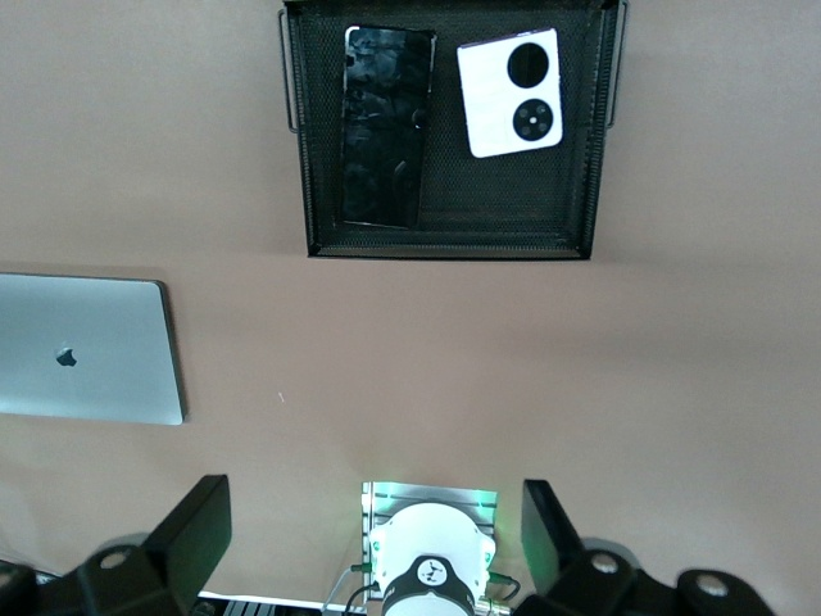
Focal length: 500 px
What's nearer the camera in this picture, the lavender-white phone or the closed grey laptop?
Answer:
lavender-white phone
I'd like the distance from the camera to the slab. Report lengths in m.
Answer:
0.407
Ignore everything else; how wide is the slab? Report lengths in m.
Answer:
0.069
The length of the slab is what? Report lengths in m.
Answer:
0.156
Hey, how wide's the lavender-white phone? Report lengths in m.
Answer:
0.075
